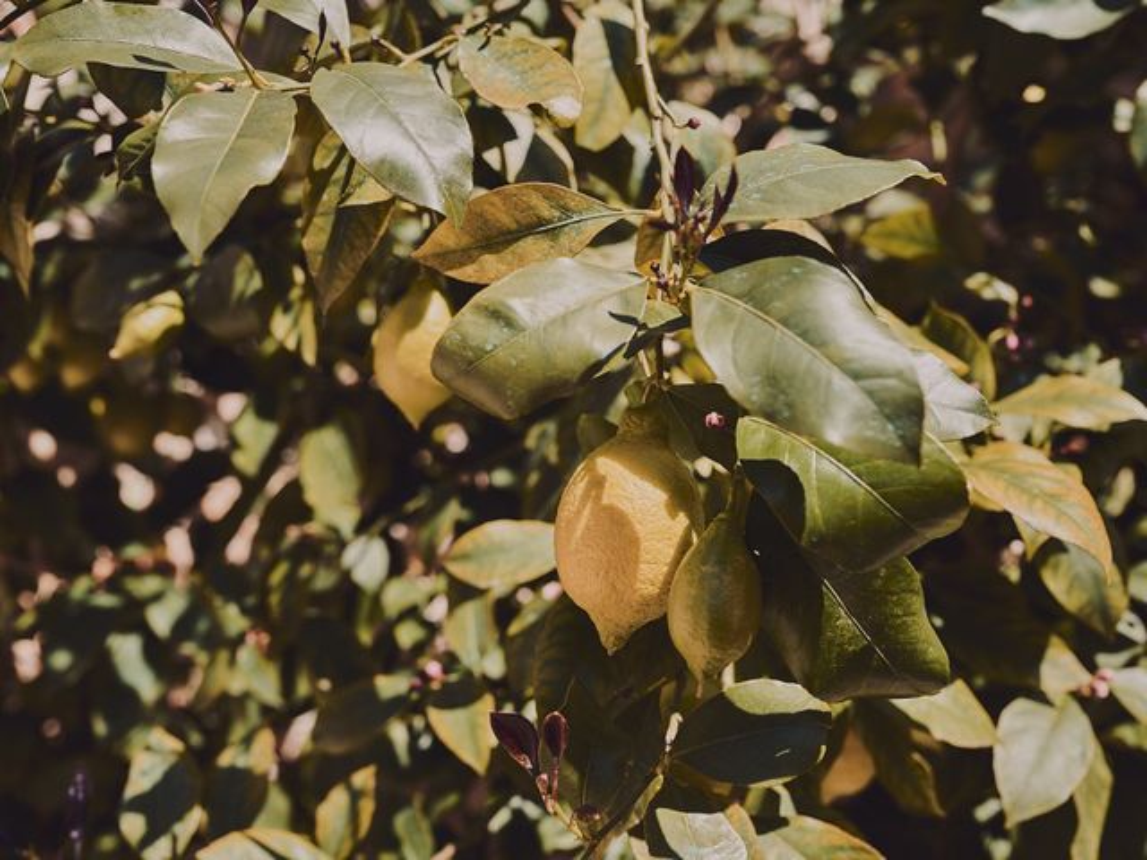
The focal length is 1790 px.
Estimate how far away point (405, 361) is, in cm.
84.5
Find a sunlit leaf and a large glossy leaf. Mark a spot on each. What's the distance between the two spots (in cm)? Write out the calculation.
Sunlit leaf: at (515, 232), depth ~ 73.5 cm
Large glossy leaf: at (852, 495), depth ~ 65.1 cm
Offset across the image ~ 16.3 cm
Depth offset = 73.5 - 65.1 = 8.4 cm
Total distance = sqrt(offset across the image**2 + depth offset**2) = sqrt(16.3**2 + 8.4**2) = 18.3 cm
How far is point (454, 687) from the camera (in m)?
0.938
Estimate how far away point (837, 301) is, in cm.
62.6
